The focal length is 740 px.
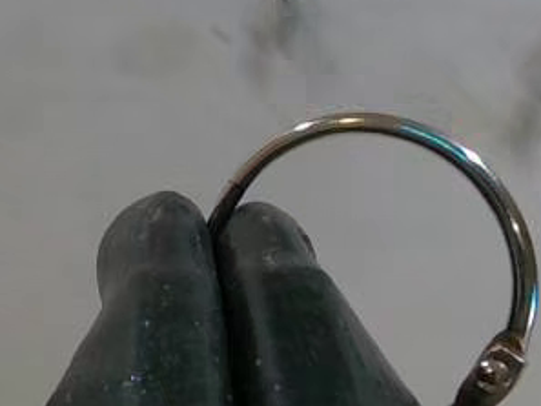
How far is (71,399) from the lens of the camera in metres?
0.061

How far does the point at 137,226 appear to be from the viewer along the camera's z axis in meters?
0.088

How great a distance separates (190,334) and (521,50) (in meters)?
0.597

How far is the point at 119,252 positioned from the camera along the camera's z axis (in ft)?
0.276

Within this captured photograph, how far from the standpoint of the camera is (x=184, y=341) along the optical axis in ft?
0.214

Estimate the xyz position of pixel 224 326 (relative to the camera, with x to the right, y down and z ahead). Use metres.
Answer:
(-0.005, 0.012, 0.074)

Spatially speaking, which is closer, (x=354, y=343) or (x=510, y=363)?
(x=354, y=343)

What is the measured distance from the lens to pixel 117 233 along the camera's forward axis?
9.3cm

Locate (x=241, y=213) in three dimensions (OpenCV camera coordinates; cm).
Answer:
(-0.4, 0.2, 9.9)

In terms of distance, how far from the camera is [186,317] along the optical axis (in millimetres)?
68

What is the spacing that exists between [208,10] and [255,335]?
61.8 centimetres

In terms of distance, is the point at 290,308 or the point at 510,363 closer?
the point at 290,308

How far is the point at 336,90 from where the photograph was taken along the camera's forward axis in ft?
2.116

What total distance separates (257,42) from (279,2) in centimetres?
3.8

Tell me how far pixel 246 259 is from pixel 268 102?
22.99 inches

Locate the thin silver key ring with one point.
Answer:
(418, 264)

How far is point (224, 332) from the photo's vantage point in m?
0.072
